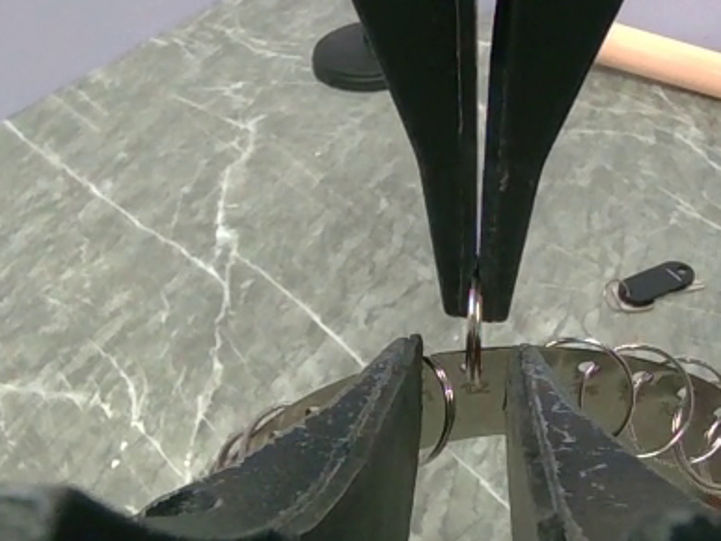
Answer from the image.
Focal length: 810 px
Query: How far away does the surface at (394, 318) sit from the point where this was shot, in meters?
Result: 0.459 m
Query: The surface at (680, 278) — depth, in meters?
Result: 0.439 m
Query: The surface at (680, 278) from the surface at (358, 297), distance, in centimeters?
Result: 18.7 cm
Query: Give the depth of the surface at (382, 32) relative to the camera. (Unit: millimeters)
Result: 106 mm
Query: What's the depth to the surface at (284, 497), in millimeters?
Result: 80 mm
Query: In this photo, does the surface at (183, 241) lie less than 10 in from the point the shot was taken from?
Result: no
